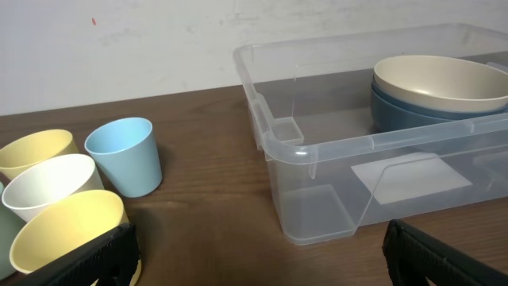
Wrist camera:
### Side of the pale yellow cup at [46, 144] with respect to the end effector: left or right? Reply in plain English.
left

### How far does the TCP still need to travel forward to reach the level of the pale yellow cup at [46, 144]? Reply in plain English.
The pale yellow cup at [46, 144]: 21.6 centimeters.

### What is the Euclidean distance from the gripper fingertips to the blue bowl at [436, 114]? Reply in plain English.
Around 30.7 centimeters to the blue bowl at [436, 114].

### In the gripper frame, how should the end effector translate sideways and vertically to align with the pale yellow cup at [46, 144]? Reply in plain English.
You'd move 26.3 centimeters left and 7.0 centimeters down.

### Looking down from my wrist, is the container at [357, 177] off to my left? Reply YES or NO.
NO

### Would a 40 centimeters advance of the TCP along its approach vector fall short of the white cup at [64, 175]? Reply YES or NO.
NO

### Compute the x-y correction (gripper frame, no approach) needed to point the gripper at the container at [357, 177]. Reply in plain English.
It's 8.4 centimeters right and 4.5 centimeters down.

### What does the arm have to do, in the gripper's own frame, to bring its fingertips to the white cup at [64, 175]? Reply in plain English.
You'd move 21.2 centimeters left, 8.5 centimeters down and 16.7 centimeters forward.

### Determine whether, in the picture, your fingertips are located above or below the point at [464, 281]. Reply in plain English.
In the picture, the fingertips are above the point at [464, 281].

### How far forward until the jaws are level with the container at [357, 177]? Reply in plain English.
I'd say 10.6 centimeters.

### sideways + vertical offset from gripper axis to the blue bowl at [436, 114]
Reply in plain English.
The in-plane displacement from the gripper axis to the blue bowl at [436, 114] amounts to 21.5 centimeters right and 2.9 centimeters down.

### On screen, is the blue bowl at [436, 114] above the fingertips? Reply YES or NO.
YES.

